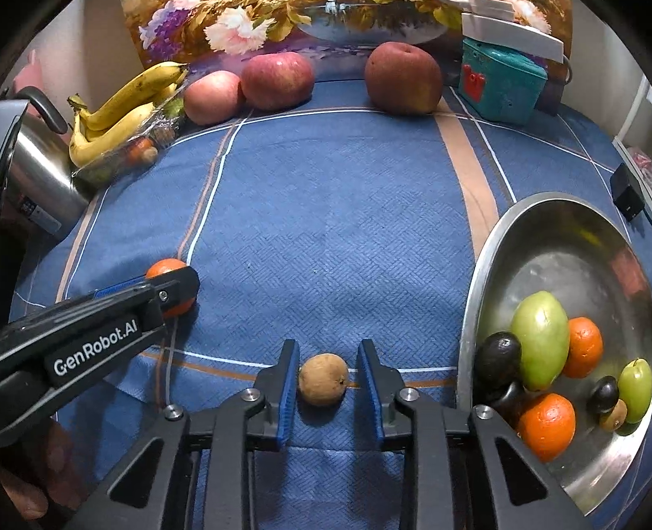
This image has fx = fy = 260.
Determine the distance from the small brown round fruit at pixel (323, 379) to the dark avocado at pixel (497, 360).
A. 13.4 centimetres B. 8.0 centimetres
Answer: B.
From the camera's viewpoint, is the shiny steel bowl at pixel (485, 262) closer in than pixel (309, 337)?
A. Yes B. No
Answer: A.
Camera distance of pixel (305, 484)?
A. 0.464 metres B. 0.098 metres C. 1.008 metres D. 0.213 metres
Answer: B.
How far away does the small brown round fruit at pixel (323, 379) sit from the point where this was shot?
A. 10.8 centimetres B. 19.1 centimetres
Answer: A.
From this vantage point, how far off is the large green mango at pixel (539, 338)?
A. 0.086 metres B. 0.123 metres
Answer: A.
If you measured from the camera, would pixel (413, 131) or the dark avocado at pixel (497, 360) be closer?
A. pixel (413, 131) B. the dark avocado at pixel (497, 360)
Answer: B.
